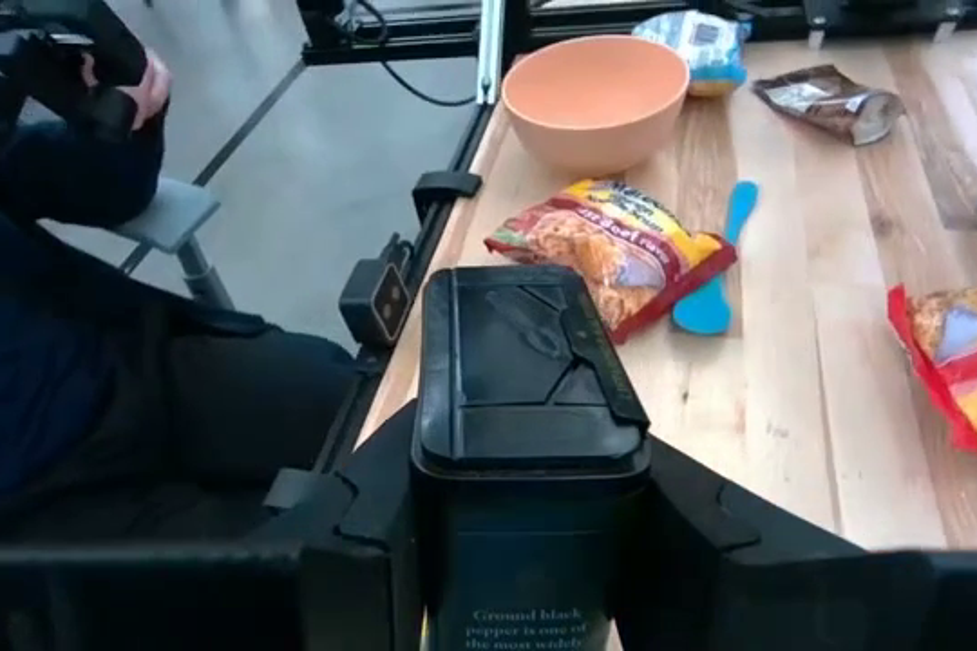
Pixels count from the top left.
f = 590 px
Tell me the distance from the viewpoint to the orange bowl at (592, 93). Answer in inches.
About 20.7 in.
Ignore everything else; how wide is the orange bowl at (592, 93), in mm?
About 139 mm.
